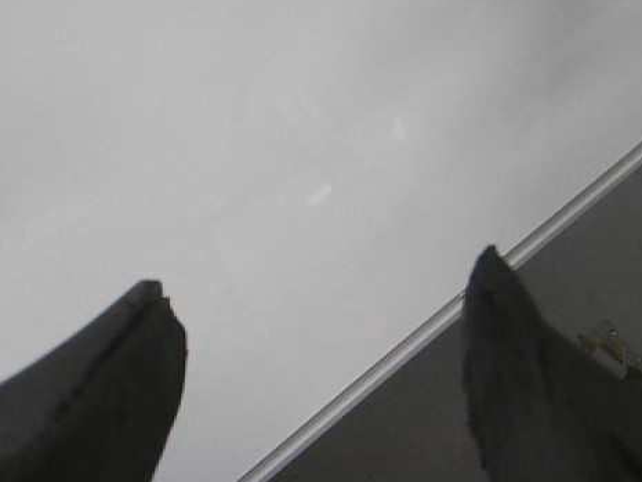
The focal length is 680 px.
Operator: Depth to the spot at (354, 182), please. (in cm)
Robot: 39.8 cm
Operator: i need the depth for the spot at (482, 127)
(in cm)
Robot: 42.6 cm
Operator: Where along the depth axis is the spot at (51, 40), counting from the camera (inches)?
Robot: 11.4 in
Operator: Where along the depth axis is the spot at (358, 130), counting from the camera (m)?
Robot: 0.384 m
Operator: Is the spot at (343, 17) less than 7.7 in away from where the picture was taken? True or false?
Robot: false
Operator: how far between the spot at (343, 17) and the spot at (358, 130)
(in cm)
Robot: 6.5 cm
